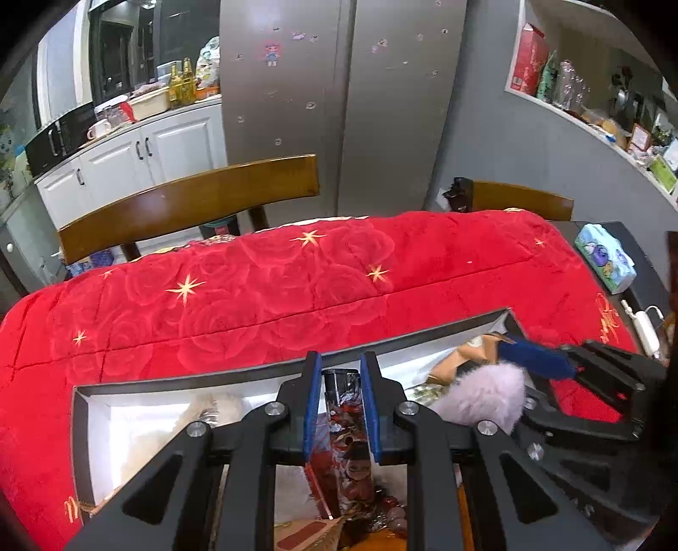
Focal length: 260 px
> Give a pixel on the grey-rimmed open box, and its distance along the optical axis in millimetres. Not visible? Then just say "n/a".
(191, 377), 116 millimetres
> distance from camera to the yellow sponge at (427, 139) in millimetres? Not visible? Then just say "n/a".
n/a
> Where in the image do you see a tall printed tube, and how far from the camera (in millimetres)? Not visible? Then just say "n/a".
(343, 419), 103 millimetres
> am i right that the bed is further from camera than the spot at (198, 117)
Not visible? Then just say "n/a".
n/a
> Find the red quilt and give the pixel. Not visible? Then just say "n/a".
(254, 297)
